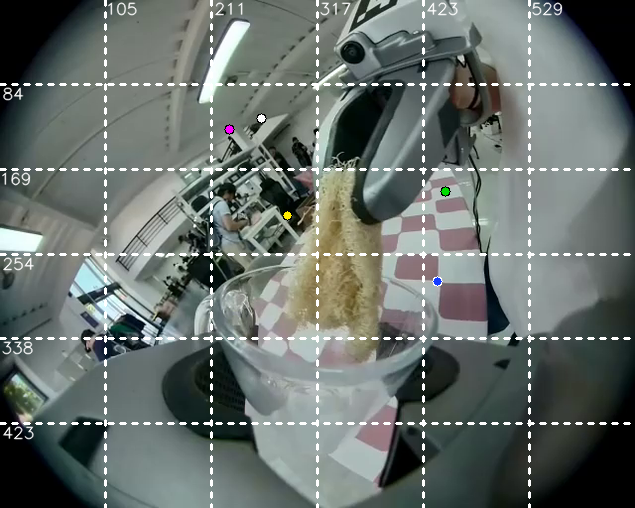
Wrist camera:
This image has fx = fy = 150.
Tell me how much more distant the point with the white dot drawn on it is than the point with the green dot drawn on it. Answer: It's 8.8 ft farther away.
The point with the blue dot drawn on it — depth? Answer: The depth is 0.7 ft.
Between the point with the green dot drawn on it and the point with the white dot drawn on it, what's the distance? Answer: The distance is about 15.6 ft.
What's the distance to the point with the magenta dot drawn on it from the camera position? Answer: Around 8.3 ft.
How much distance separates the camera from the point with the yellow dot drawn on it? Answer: Somewhere near 9.4 ft.
